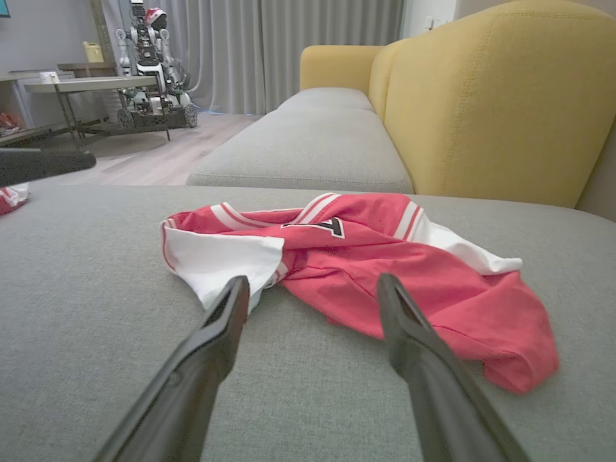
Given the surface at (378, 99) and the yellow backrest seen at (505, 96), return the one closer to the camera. the yellow backrest seen at (505, 96)
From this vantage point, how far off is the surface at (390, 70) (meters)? 1.526 m
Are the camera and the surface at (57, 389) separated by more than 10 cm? yep
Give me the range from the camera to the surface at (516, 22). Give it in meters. 0.522 m
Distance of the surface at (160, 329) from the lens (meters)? 0.265 m
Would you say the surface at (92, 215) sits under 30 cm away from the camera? nope
